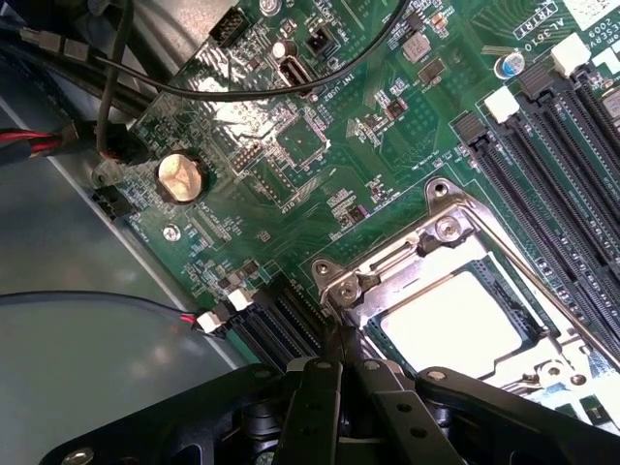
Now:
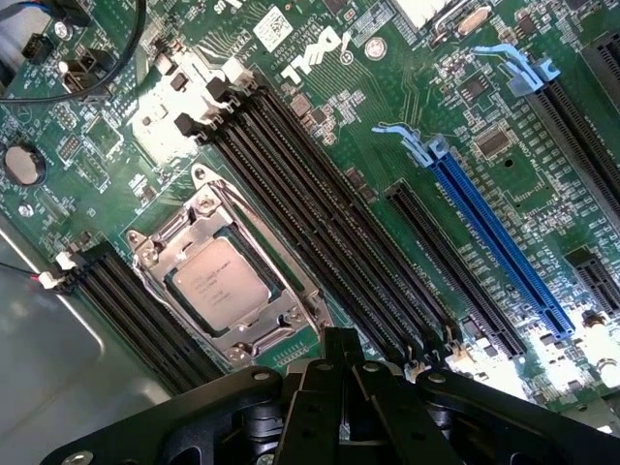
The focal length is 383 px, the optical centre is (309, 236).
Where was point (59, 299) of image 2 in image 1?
[210, 344]
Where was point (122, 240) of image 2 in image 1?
[303, 272]
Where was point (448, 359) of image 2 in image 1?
out of view
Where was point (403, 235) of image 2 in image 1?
out of view
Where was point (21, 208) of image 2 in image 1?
[166, 230]
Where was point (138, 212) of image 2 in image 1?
[333, 237]
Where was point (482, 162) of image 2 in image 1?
out of view
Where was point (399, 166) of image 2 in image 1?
out of view
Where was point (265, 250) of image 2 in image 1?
[517, 288]
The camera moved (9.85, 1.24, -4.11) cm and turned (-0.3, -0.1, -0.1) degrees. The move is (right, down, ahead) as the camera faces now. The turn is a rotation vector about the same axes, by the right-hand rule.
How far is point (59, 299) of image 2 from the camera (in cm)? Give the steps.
Same point in image 1: (210, 344)
Lens distortion: small
With the camera's turn undone = (210, 344) rotated by (0.3, 0.1, 0.1) degrees = (211, 342)
Shift in x = 211 - 59 = 152 px
Pixels from centre = 211 - 309 = -98 px
Depth = (focal length · move right - pixels from centre · move ahead) / shift = (383 · 9.85 - (-98) · (-4.11)) / 152 = (3772.55 - 402.78) / 152 = 3369.77 / 152 = 22.2 cm
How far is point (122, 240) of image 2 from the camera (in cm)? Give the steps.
Same point in image 1: (303, 272)
Lens distortion: small
With the camera's turn undone = (303, 272) rotated by (0.3, 0.1, 0.1) degrees = (304, 270)
Shift in x = 304 - 122 = 182 px
Pixels from centre = 304 - 309 = -5 px
Depth = (focal length · move right - pixels from centre · move ahead) / shift = (383 · 9.85 - (-5) · (-4.11)) / 182 = (3772.55 - 20.55) / 182 = 3752 / 182 = 20.6 cm
